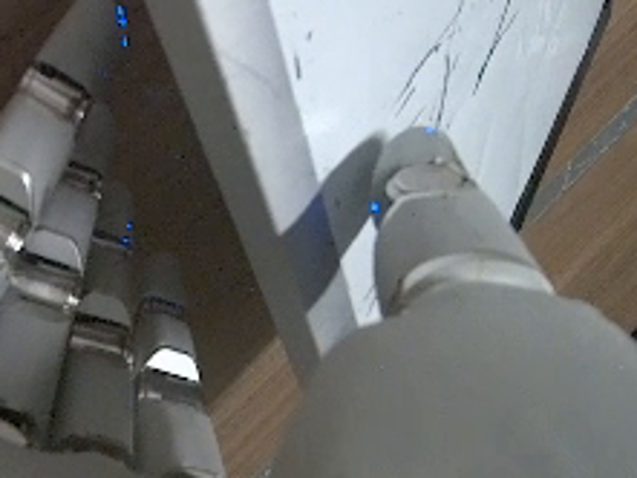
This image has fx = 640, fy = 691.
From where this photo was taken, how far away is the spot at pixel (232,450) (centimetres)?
31.6
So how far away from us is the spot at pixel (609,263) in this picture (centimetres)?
58.0
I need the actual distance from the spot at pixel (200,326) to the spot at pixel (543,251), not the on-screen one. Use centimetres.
29.8
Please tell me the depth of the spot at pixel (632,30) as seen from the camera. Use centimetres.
44.7
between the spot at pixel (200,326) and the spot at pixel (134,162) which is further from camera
spot at pixel (200,326)
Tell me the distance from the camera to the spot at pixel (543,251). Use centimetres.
49.0
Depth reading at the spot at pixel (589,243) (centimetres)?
54.0
